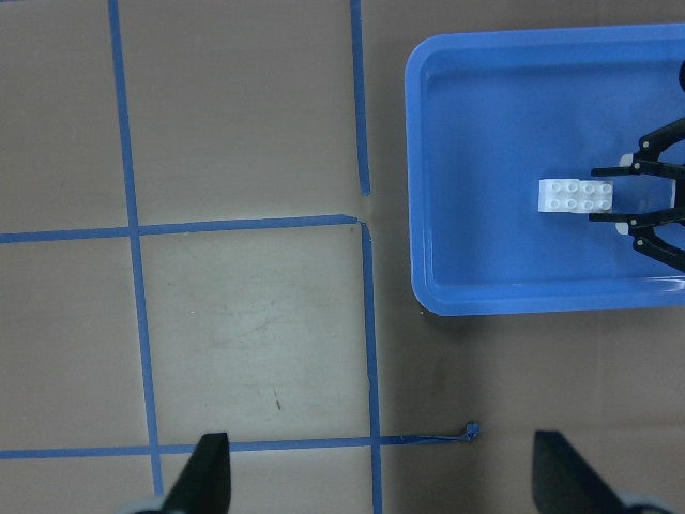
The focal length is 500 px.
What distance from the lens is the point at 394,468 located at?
1.758 feet

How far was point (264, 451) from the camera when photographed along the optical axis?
53.7 cm

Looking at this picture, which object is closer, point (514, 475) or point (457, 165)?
point (457, 165)

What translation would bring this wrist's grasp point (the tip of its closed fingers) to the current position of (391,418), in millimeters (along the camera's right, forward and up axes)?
(37, 370, -112)

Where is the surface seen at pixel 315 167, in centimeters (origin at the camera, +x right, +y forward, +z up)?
(-3.0, 50.3, 9.3)

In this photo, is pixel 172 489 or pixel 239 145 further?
pixel 239 145

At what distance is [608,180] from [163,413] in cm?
52.2

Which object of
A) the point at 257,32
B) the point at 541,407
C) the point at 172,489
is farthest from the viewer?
the point at 541,407

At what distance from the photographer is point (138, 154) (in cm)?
50.5

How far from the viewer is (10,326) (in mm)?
527

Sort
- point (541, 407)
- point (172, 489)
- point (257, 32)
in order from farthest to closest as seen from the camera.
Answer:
point (541, 407)
point (257, 32)
point (172, 489)

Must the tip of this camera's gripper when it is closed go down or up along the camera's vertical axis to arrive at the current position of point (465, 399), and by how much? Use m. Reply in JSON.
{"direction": "down", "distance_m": 0.092}

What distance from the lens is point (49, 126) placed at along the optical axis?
19.81 inches

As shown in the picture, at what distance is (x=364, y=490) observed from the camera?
539 mm

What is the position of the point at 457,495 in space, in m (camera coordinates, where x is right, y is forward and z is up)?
(0.122, 0.538, -0.256)

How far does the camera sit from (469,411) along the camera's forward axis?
1.731ft

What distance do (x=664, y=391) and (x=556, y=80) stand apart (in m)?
0.342

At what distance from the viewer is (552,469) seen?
0.430ft

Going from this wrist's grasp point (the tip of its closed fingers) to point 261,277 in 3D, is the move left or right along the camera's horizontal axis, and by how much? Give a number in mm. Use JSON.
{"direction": "left", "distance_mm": 99}

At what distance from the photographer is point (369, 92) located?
19.46 inches

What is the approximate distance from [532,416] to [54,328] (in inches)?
20.33

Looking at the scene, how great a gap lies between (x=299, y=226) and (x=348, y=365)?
155 mm

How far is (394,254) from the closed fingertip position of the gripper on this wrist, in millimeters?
358

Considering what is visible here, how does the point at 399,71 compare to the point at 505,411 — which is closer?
the point at 399,71

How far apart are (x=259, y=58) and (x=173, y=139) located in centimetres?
11.9

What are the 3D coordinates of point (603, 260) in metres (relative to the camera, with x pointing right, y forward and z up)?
(0.263, 0.506, -0.002)

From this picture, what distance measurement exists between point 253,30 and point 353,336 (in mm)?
324
